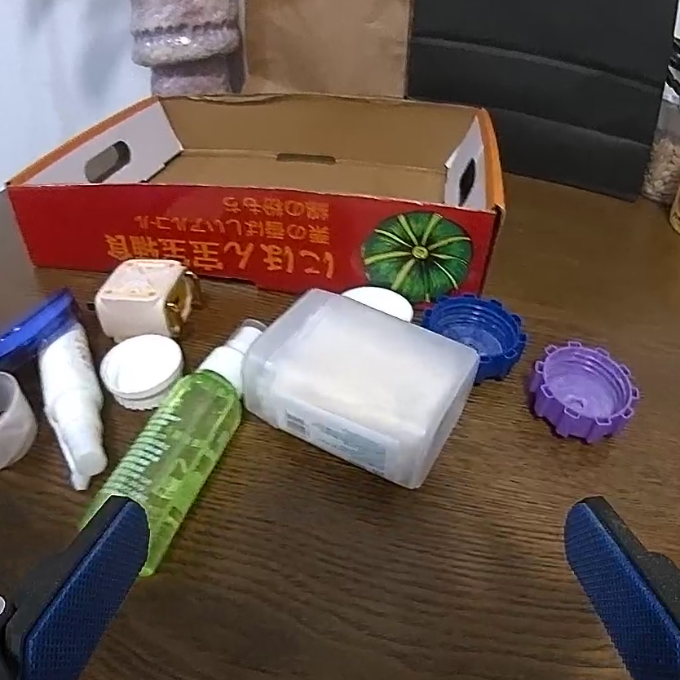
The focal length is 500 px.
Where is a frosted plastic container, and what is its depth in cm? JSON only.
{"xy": [358, 382], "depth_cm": 19.0}
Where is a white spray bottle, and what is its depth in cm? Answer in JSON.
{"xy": [72, 403], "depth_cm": 19.4}
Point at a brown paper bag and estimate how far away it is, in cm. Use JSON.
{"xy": [329, 3], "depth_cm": 43.8}
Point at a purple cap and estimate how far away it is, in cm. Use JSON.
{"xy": [582, 390], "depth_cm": 21.8}
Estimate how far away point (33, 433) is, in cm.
20.3
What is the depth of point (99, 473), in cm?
19.3
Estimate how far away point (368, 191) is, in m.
0.405
